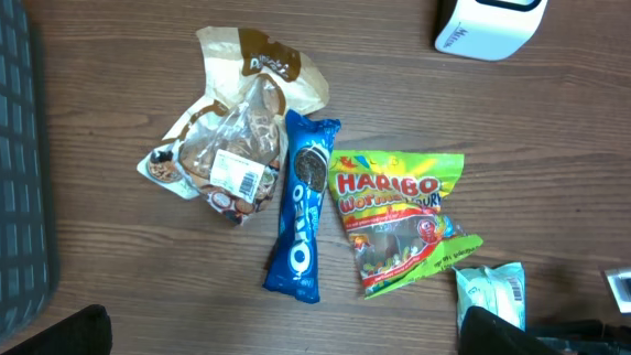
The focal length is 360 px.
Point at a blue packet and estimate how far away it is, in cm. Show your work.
Position in the image: (292, 277)
Opposite edges: (290, 294), (313, 122)
Apparent span = √((313 - 290)² + (294 - 122)²) = 174 px
Physical span ≈ 18.1 cm
Distance from the camera = focal length × physical span / apparent span = 360 × 18.1 / 174 = 37.4 cm
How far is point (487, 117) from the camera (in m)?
0.416
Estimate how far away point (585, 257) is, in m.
0.409
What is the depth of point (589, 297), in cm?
40.7
